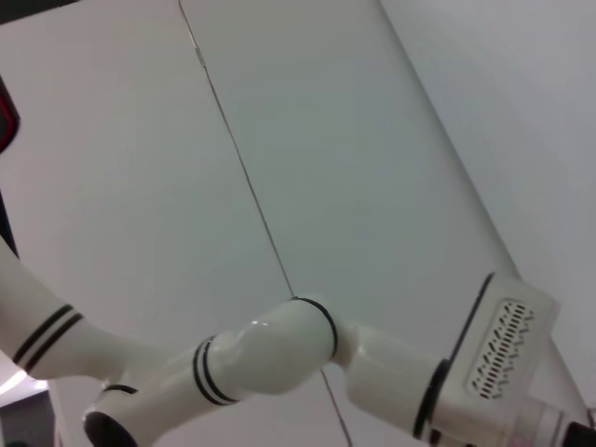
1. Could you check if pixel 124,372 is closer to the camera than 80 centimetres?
yes
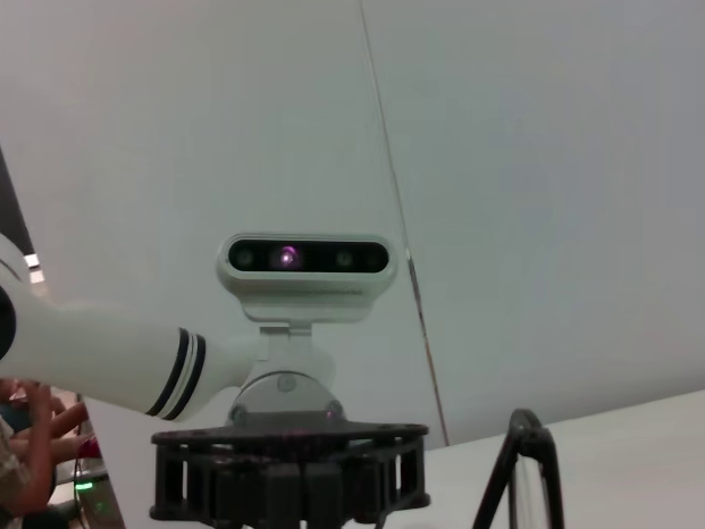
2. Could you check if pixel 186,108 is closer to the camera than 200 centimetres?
yes
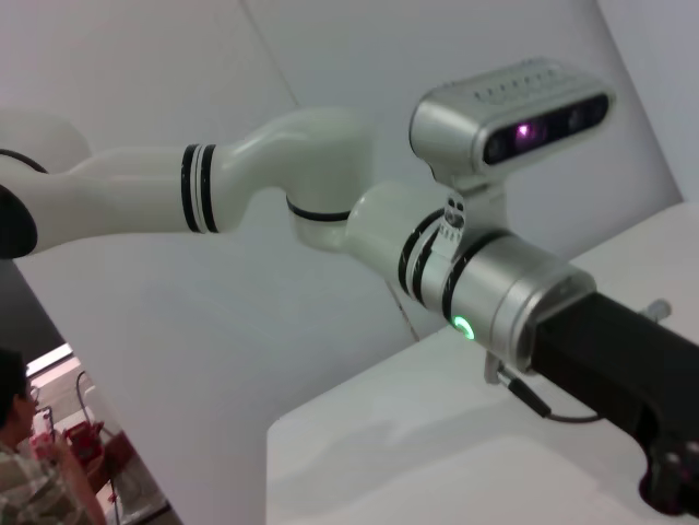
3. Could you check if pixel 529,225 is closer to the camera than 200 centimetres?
yes
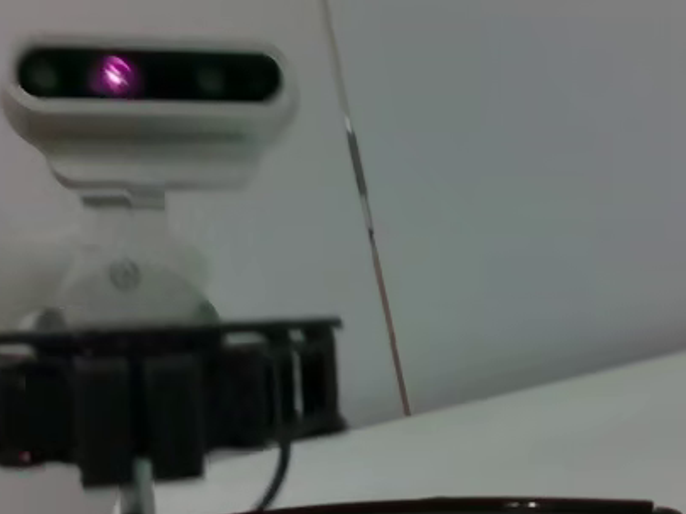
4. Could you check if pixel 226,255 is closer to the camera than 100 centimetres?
yes
